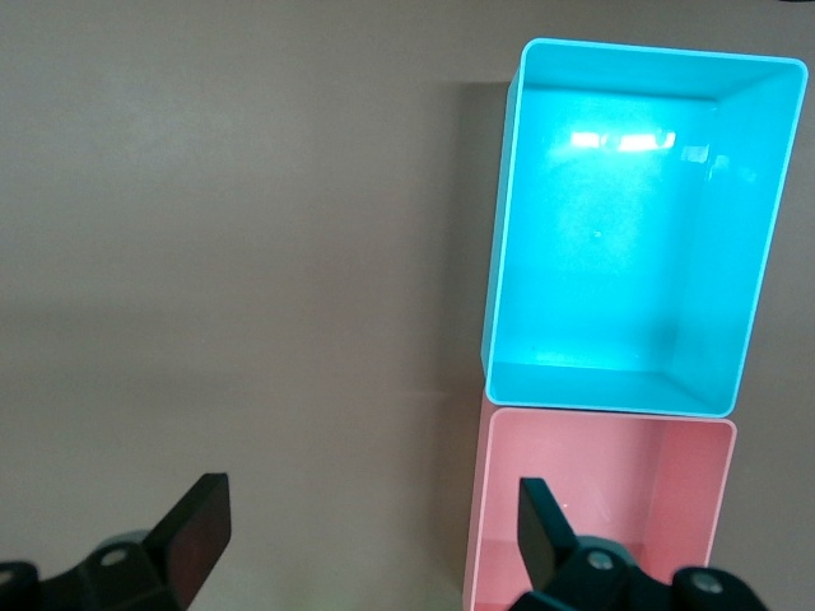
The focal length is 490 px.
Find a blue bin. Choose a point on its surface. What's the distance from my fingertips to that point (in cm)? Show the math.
Where the fingertips would meet: pixel (378, 486), depth ≈ 16.4 cm
Blue bin: pixel (646, 155), depth ≈ 51.3 cm
Ahead = object depth - fingertip depth = 51.3 - 16.4 = 34.9 cm
Right of the fingertips ≈ 25.8 cm
Down from the fingertips ≈ -21.9 cm
Total distance = √(ahead² + right² + down²) = √(34.9² + 25.8² + (-21.9)²) = 48.6 cm
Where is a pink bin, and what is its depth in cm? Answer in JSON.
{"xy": [634, 480], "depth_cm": 58.6}
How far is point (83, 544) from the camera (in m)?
0.60
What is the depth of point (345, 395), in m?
0.57
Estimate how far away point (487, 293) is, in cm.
54.3
